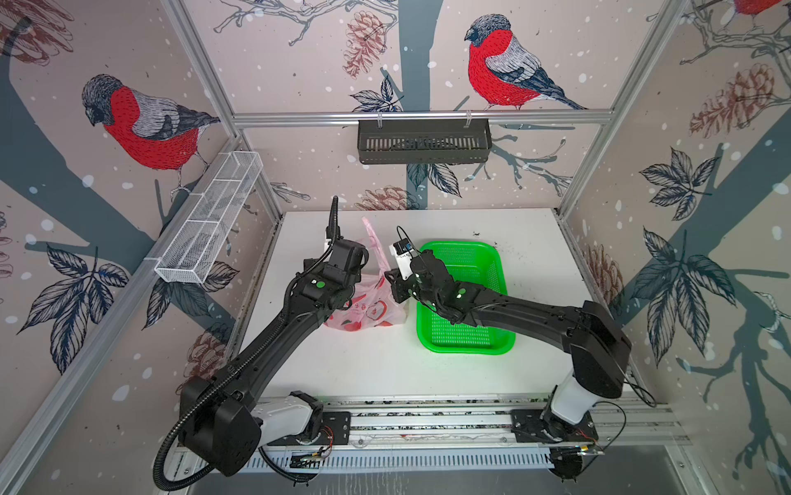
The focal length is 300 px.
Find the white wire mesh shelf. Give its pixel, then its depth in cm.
(209, 215), 81.0 cm
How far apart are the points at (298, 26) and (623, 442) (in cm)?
131.7
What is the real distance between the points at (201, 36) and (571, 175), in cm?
128.1
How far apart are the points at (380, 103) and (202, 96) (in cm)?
51.9
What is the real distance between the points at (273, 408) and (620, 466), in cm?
79.0
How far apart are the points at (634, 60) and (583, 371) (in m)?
0.897
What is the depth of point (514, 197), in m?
1.248
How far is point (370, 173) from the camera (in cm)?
115.3
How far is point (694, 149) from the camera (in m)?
0.683
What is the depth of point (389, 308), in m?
0.874
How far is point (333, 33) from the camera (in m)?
0.820
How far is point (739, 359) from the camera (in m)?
0.597
